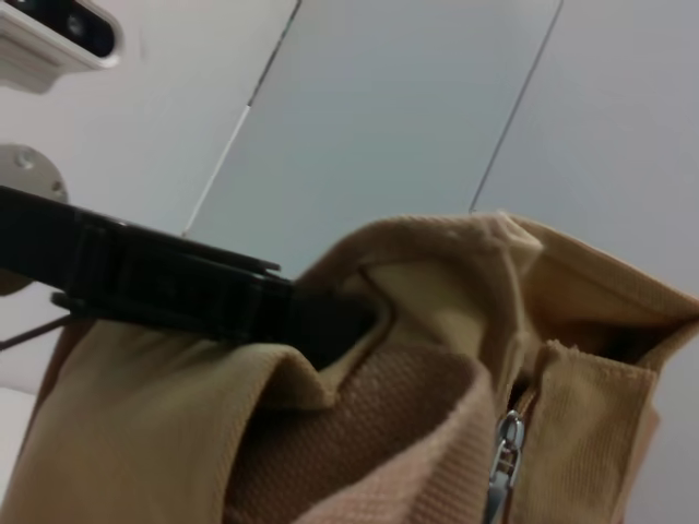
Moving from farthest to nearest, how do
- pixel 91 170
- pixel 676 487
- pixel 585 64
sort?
pixel 91 170
pixel 585 64
pixel 676 487

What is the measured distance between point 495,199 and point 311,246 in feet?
0.728

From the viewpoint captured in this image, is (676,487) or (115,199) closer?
(676,487)

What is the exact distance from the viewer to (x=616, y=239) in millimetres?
566

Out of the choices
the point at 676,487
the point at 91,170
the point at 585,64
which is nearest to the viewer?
the point at 676,487

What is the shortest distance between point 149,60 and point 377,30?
28.4 cm

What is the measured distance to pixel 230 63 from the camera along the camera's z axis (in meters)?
0.894

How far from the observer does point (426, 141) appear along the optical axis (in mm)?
724

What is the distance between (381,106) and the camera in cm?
78.3

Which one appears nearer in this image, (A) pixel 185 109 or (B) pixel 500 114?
(B) pixel 500 114

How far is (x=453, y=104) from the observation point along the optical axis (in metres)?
0.723

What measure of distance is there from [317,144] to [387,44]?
0.150 metres

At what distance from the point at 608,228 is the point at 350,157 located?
320 mm

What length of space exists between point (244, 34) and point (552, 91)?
1.452 feet

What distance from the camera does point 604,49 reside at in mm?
645

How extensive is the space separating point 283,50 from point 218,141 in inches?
6.30

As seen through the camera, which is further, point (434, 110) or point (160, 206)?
point (160, 206)

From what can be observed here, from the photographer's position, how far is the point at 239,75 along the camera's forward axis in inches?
35.75

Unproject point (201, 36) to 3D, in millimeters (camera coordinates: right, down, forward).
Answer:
(-199, -291, 853)

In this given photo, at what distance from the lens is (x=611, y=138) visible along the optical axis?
605 mm

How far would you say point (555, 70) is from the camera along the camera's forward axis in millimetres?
667

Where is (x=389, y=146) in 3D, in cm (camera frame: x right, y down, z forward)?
(3.7, -13.3, 75.1)

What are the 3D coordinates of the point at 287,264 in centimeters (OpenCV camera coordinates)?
(-8.0, 0.1, 76.8)
